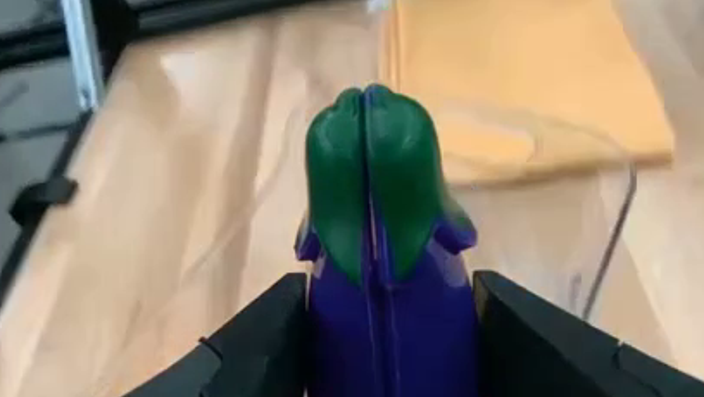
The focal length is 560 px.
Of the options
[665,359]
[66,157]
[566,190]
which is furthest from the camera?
[66,157]

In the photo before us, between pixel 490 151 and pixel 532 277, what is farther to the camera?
pixel 490 151

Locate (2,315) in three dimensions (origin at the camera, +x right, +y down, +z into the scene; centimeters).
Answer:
(-24.7, 8.2, 38.4)

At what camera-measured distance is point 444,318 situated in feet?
0.28

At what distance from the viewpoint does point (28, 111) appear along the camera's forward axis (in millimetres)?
2152

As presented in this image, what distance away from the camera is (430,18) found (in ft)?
1.56

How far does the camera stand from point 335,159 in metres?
0.08

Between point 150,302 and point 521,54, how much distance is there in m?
0.32

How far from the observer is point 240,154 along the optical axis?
0.45 meters

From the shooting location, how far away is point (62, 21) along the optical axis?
2.075 feet

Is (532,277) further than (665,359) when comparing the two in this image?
Yes

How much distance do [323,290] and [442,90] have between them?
353 mm

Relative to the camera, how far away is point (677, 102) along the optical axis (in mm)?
382

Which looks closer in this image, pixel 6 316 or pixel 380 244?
pixel 380 244

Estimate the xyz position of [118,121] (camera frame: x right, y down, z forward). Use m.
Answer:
(-0.219, -0.072, 0.516)

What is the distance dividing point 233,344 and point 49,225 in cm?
42.8

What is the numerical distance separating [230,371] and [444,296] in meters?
0.04

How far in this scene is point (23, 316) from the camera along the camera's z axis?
1.242ft

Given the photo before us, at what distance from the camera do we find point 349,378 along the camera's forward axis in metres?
0.08

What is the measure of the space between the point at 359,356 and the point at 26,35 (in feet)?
2.32

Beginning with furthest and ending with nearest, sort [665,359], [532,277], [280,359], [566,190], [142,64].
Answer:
[142,64] > [566,190] > [532,277] > [665,359] > [280,359]

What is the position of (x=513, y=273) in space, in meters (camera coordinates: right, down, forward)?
(0.092, 0.043, 0.321)

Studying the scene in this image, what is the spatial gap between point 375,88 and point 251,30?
1.718 ft
